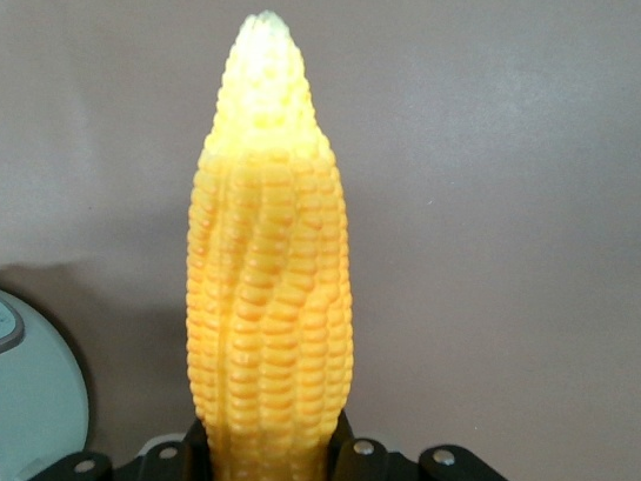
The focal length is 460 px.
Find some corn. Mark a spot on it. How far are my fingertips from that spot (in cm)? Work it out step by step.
Where the fingertips would meet: pixel (276, 409), depth ~ 16.4 cm
Corn: pixel (268, 298), depth ~ 11.1 cm
Ahead = object depth - fingertip depth = 11.1 - 16.4 = -5.3 cm
Right of the fingertips ~ 0.2 cm
Down from the fingertips ~ -4.7 cm
Total distance = sqrt(ahead**2 + right**2 + down**2) = sqrt((-5.3)**2 + 0.2**2 + (-4.7)**2) = 7.1 cm
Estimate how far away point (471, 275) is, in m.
0.400
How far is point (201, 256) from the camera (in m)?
0.117
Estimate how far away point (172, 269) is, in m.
0.430
